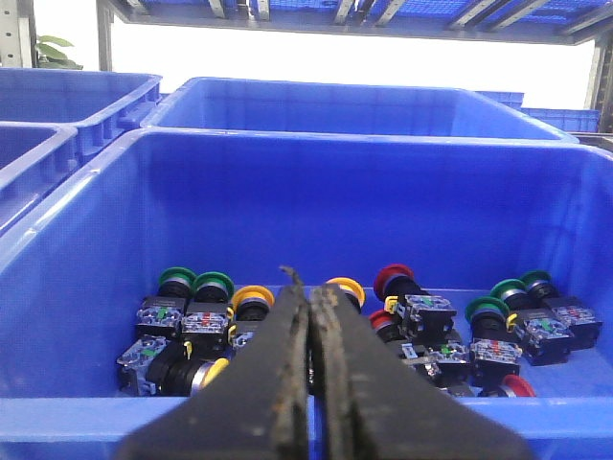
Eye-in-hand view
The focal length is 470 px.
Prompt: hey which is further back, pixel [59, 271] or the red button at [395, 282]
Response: The red button at [395, 282].

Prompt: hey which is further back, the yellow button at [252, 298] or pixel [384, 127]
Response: Pixel [384, 127].

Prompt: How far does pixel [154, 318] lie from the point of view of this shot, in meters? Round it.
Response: It's about 0.38 m away.

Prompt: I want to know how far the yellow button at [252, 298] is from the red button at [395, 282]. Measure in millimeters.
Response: approx 125 mm

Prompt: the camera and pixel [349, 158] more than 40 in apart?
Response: Nope

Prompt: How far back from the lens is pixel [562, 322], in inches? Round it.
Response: That's 16 in.

